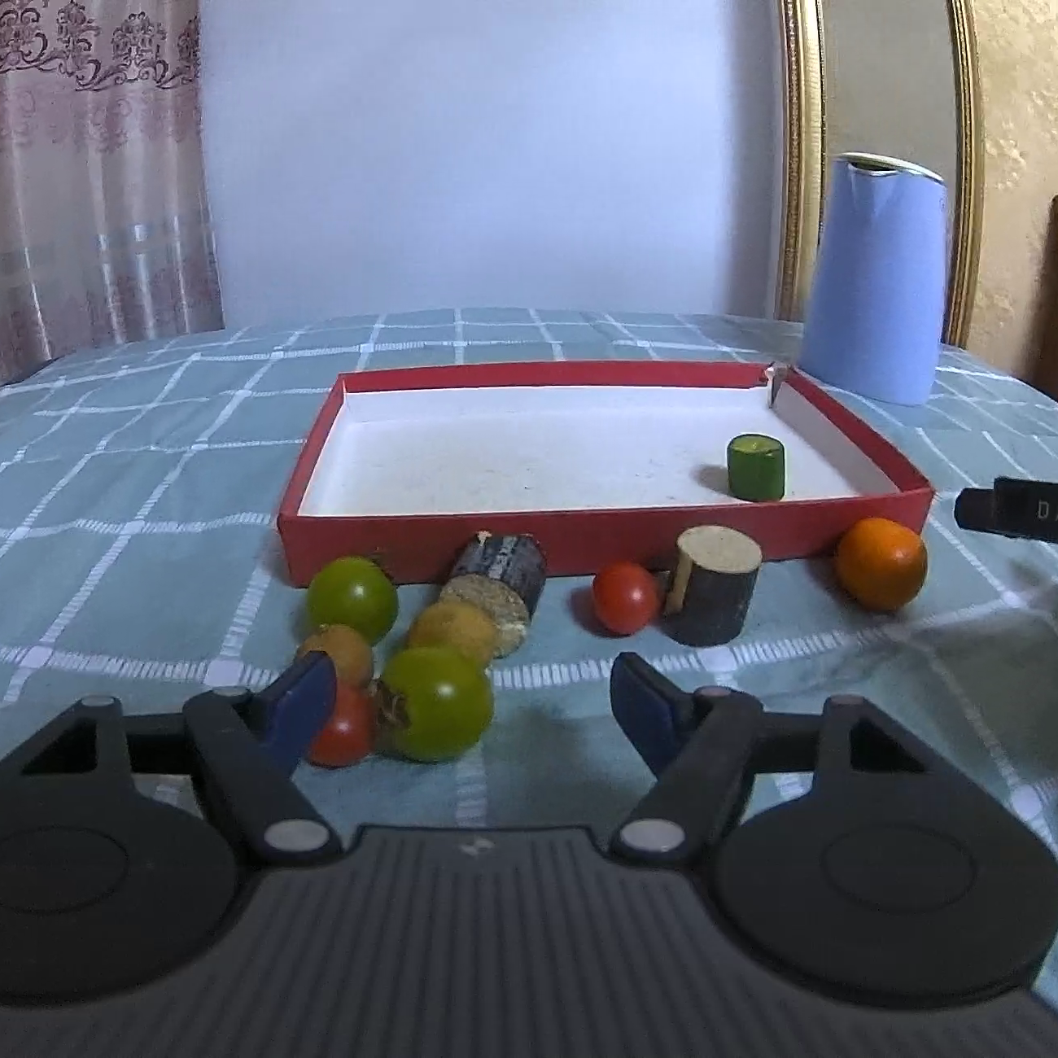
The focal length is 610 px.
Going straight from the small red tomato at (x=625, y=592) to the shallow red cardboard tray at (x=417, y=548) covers 8.3 centimetres.
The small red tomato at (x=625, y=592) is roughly 2.5 centimetres across.
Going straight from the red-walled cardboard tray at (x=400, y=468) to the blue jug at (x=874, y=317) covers 44.4 centimetres.
